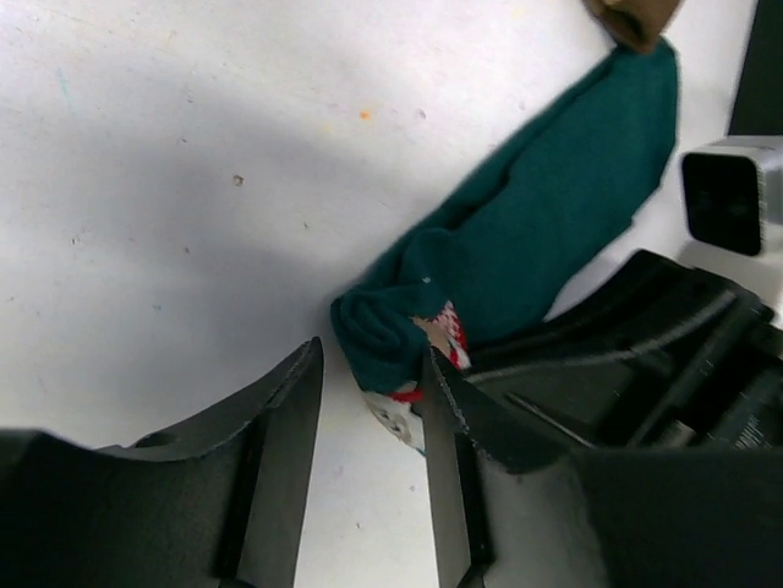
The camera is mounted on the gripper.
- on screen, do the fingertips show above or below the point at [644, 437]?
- Above.
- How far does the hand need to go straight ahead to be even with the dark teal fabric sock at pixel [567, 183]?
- Approx. 8.5 centimetres.
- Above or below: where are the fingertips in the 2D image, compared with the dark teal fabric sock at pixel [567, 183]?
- Below.
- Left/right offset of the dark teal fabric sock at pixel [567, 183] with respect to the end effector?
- Right: 8.0 centimetres.
